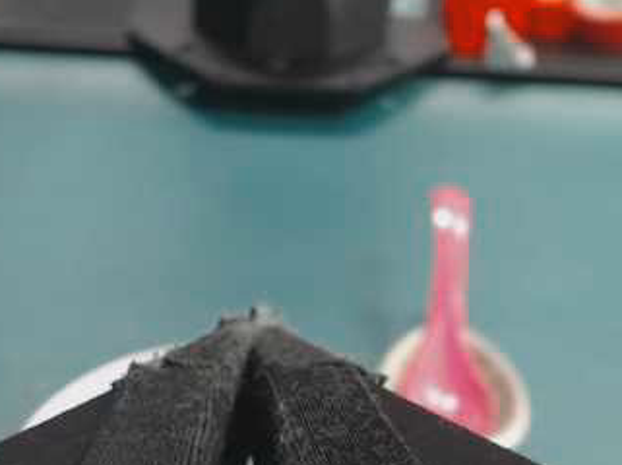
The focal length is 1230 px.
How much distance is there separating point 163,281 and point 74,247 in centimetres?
5.1

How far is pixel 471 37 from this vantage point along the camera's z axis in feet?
2.641

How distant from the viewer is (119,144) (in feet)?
2.236

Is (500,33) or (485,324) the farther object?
(500,33)

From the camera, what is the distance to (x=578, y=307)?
0.596 meters

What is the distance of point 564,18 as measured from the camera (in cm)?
83.6

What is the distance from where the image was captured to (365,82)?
725mm

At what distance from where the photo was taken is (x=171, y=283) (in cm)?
58.0

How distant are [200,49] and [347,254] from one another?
200 millimetres

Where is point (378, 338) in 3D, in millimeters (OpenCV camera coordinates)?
(31, 48, 558)

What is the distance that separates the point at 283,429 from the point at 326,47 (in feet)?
2.155

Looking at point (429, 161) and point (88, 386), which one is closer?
point (88, 386)

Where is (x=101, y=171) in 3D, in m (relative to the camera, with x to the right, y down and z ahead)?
(-0.112, -0.033, 0.657)

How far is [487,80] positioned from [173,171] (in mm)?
222

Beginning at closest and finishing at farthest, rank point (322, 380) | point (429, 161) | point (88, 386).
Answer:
point (322, 380) < point (88, 386) < point (429, 161)

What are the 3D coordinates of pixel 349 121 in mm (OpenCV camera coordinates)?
(22, -64, 724)

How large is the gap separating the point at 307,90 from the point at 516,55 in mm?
152

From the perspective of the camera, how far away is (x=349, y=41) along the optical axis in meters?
0.740

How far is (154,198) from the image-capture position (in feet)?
2.102

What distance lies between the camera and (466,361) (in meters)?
0.497

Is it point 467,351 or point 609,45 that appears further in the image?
point 609,45

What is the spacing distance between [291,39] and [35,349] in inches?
10.78

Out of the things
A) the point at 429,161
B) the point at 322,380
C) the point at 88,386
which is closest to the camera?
the point at 322,380
